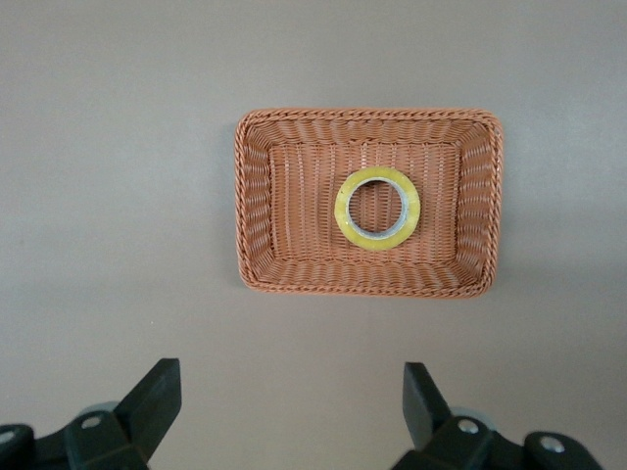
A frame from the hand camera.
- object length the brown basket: 0.345 m
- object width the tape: 0.112 m
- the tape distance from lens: 0.521 m
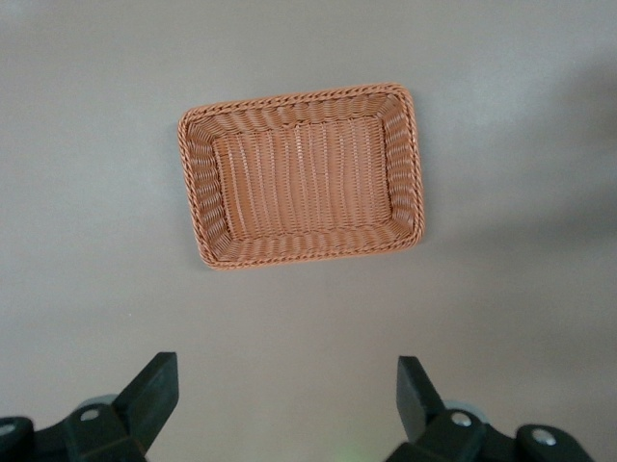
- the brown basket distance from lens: 0.607 m
